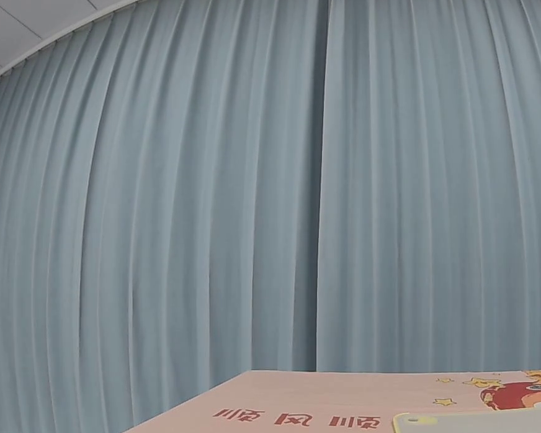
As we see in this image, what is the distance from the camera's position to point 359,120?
1.35m

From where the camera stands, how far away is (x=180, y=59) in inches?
70.47

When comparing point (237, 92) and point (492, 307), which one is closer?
point (492, 307)

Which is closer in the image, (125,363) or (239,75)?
(125,363)

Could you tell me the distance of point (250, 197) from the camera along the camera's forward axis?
1.37m

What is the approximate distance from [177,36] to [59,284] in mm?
1492

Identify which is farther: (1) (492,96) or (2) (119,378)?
(2) (119,378)

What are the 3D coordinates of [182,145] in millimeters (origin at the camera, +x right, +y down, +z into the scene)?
(-411, -337, 1564)

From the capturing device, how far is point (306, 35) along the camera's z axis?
5.119 feet

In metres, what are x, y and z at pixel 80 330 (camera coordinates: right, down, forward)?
(-1.007, 0.519, 1.528)

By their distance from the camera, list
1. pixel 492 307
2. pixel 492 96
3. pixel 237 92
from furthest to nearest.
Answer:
pixel 237 92 → pixel 492 96 → pixel 492 307

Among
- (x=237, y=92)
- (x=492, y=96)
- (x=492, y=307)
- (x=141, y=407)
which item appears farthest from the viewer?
(x=237, y=92)

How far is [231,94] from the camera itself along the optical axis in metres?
1.58

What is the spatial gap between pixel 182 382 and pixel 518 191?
1633mm

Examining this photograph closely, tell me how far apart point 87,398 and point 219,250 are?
1.05 m

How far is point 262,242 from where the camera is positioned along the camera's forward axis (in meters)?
1.31

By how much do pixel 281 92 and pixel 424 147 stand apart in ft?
2.22

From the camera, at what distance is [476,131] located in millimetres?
1191

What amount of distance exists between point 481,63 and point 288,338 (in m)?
1.50

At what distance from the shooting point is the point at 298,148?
1.37 metres

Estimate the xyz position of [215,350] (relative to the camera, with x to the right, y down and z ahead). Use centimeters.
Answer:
(-24.4, 53.8, 127.7)

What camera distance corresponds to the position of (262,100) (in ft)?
4.91

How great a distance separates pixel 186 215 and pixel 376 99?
96.1 centimetres
